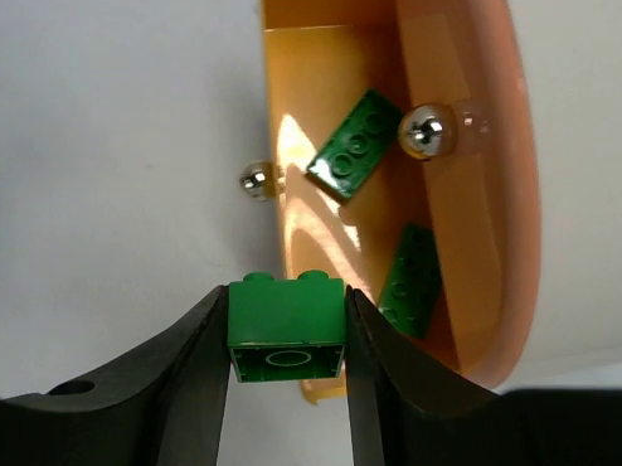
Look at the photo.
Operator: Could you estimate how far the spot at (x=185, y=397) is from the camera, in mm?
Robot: Approximately 84 millimetres.
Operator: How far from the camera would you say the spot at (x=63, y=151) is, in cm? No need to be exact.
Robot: Around 40 centimetres.
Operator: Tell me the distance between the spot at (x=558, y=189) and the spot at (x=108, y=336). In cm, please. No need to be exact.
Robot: My estimate is 34 centimetres.
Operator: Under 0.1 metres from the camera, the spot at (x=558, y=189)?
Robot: No
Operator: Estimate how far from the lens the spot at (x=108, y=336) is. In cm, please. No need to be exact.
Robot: About 38 centimetres from the camera.
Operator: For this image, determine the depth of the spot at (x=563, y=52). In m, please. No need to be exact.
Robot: The spot at (x=563, y=52) sits about 0.15 metres away.
